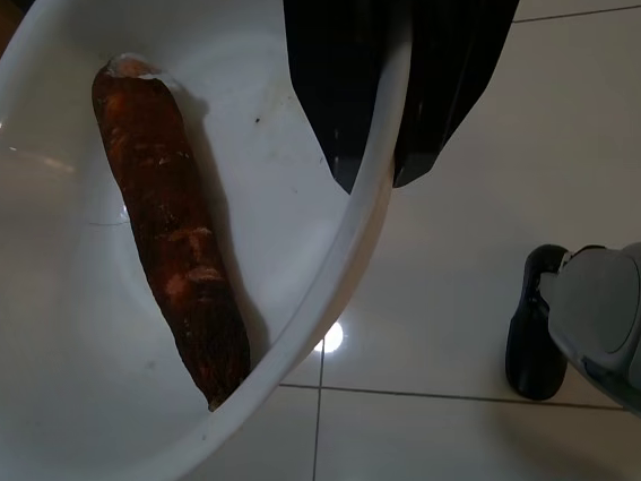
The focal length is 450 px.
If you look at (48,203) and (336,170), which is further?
(48,203)

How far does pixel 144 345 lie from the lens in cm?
14.6

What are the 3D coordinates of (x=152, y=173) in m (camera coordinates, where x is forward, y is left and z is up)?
(0.134, 0.050, 0.020)

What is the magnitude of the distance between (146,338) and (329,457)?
1.686 feet

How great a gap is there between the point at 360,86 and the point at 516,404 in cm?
58.2

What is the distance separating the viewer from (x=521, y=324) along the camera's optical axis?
546mm

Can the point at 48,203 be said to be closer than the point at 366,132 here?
No

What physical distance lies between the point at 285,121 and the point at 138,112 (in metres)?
0.049

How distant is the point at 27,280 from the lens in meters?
0.166

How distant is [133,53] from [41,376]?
113 mm

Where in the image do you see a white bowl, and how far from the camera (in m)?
(41, 400), 0.137 m

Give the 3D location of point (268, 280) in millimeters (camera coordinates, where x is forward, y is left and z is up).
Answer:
(124, 14, -11)

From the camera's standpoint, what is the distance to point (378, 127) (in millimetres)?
68

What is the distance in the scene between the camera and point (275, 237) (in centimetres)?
12.7

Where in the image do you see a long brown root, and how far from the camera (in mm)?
[175, 251], 123 mm

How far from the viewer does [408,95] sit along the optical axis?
0.070 m

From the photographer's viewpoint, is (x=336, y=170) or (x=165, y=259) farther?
(x=165, y=259)

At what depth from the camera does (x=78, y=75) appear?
0.562 feet

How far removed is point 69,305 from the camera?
16.3 centimetres
